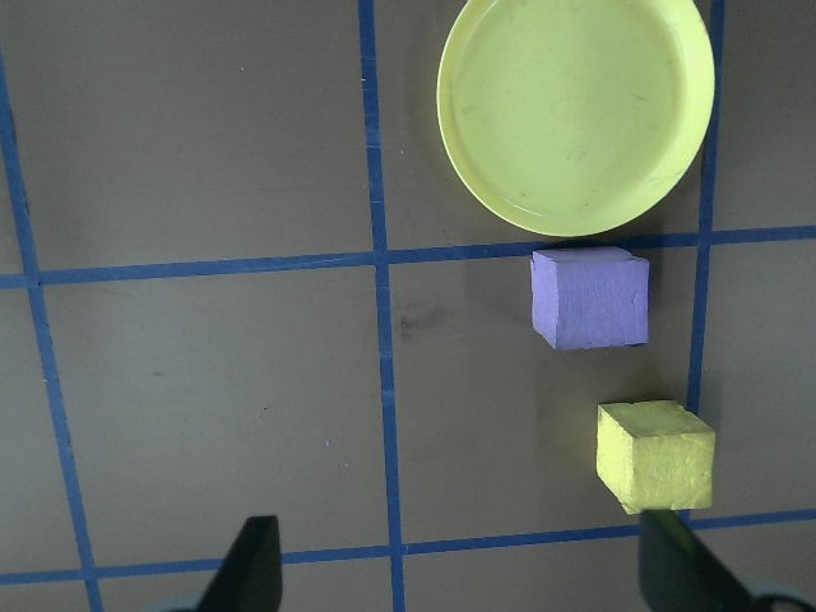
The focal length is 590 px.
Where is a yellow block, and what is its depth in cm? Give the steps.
Pixel: (655, 446)
Edge pixels: (597, 457), (712, 457)
Size in the image = 712 − 597 = 115 px
Real size ≈ 8.2 cm
Depth = focal length × real size ÷ size in the image = 590 × 8.2 ÷ 115 = 42.1 cm
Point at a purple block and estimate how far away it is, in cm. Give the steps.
Pixel: (590, 292)
Edge pixels: (533, 300), (647, 295)
Size in the image = √((647 − 533)² + (300 − 295)²) = 114 px
Real size ≈ 7.6 cm
Depth = focal length × real size ÷ size in the image = 590 × 7.6 ÷ 114 = 39.3 cm
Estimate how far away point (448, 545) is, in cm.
48.6
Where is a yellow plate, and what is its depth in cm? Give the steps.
Pixel: (574, 102)
Edge pixels: (439, 117), (708, 117)
Size in the image = 708 − 439 = 269 px
Real size ≈ 18.2 cm
Depth = focal length × real size ÷ size in the image = 590 × 18.2 ÷ 269 = 39.9 cm
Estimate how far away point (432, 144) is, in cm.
40.9
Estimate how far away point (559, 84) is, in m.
0.401
